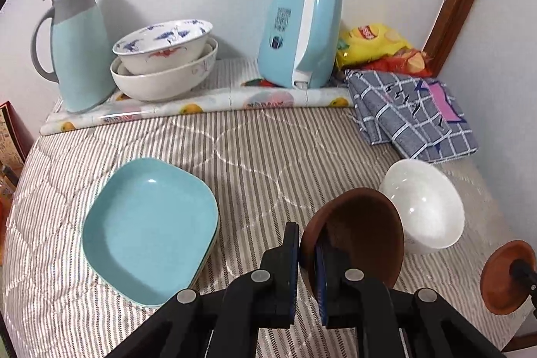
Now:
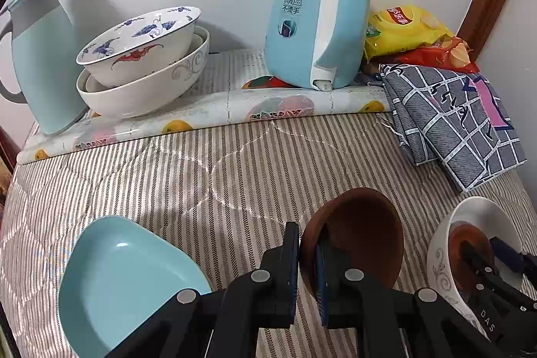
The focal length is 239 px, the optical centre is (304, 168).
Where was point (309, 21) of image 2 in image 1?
[292, 37]
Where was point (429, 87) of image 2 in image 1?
[384, 87]
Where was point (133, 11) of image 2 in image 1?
[153, 18]
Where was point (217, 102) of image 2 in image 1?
[222, 94]
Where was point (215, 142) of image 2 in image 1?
[219, 122]
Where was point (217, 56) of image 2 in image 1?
[220, 61]
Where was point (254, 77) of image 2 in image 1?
[249, 78]
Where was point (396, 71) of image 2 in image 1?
[357, 74]
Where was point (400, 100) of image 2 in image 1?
[359, 95]
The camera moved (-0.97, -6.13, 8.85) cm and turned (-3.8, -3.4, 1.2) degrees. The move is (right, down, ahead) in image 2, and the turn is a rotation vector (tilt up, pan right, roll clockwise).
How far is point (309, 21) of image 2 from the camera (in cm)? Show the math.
In image 1: (292, 37)
Lens distortion: too large to triangulate
Depth ≈ 23.9 cm
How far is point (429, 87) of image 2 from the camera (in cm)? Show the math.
In image 1: (384, 87)
Lens distortion: too large to triangulate
Depth ≈ 28.0 cm
